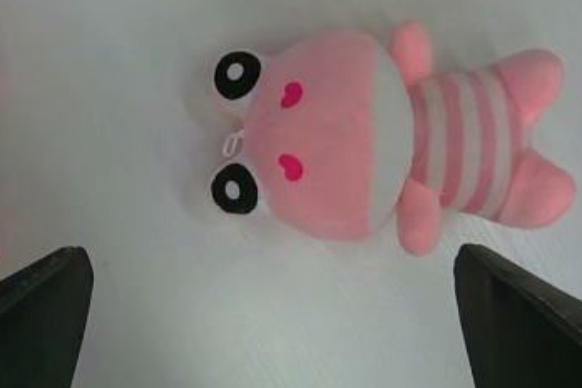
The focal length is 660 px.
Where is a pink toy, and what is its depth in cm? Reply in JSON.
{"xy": [355, 136], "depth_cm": 33.4}
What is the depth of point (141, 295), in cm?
40.1
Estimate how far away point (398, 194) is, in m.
0.360
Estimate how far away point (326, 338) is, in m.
0.414
